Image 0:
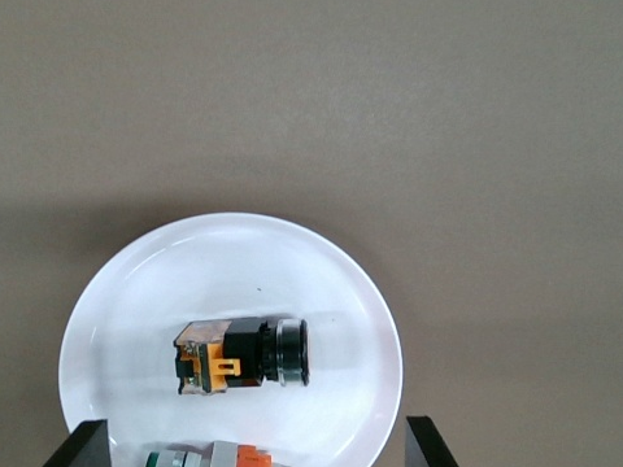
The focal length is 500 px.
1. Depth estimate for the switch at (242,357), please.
About 246 mm.
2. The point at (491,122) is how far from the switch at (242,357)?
That's roughly 185 mm.
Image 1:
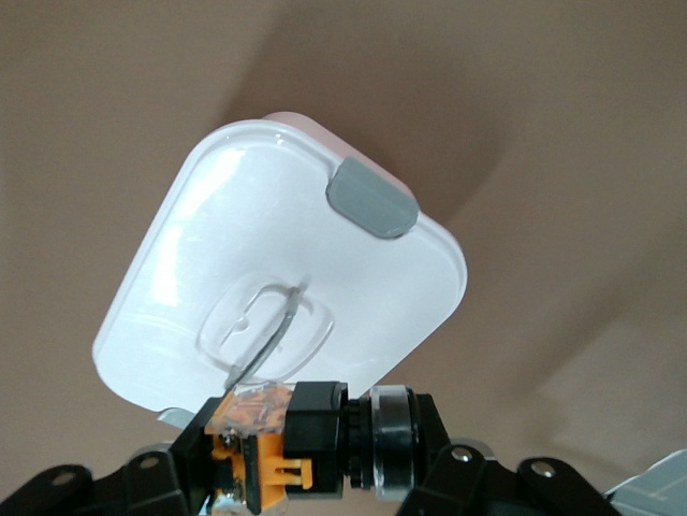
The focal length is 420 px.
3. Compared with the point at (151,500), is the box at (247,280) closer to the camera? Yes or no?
no
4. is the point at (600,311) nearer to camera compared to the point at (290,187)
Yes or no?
no
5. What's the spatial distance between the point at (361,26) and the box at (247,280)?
Roughly 242 mm in a straight line.
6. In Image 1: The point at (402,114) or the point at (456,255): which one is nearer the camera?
Pretty sure it's the point at (456,255).
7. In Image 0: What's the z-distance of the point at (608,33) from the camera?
283 mm.
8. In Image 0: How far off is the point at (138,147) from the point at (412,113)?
I'd say 148 mm.
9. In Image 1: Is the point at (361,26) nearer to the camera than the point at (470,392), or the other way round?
The point at (361,26) is nearer the lens.
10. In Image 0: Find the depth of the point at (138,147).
That's 264 mm.
